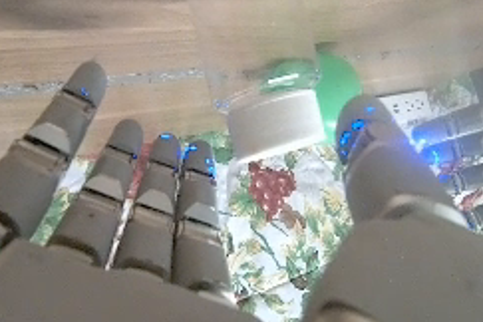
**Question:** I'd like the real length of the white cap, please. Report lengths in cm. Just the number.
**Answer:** 3.3

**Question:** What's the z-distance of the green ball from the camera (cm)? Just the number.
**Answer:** 33.5

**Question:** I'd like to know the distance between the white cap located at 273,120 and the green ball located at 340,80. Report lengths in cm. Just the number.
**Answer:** 19.5

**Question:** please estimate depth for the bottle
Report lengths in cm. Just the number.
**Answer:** 16.5

